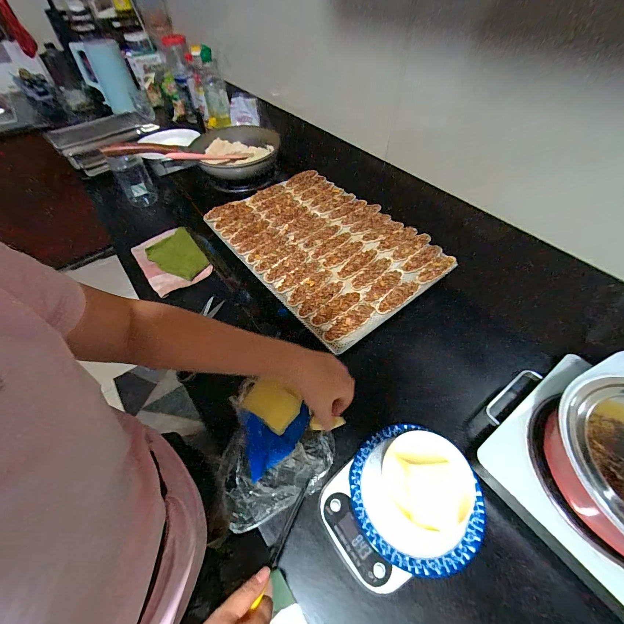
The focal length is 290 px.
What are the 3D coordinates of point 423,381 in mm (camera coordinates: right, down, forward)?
(218, 135, 574)

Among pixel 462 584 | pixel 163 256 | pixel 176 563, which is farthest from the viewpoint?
pixel 163 256

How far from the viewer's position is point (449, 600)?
1.252ft

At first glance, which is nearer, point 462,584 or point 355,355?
point 462,584

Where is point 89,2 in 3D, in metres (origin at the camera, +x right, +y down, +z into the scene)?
(-1.123, -1.558, 1.480)

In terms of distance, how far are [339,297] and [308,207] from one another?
294mm

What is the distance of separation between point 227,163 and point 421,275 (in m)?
0.60

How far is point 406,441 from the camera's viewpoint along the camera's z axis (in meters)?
0.42

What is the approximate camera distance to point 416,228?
2.073 ft

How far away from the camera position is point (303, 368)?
380mm

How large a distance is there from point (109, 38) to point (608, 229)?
2.29 meters

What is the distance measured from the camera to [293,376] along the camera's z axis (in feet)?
1.24

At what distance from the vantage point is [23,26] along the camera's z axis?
59.52 inches

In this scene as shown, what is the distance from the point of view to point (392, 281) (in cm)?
53.7

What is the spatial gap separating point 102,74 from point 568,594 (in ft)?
7.69

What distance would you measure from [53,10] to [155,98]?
0.60m

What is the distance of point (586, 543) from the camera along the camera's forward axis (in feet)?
1.20

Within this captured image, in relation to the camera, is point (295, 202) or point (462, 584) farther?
point (295, 202)

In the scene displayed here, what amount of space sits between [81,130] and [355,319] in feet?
5.14

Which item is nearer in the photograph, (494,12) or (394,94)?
(494,12)

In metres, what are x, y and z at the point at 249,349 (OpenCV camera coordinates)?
(-0.080, 0.048, 0.375)

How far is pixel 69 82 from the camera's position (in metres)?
1.61

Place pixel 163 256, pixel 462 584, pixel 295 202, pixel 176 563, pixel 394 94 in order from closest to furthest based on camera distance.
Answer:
1. pixel 176 563
2. pixel 462 584
3. pixel 394 94
4. pixel 295 202
5. pixel 163 256
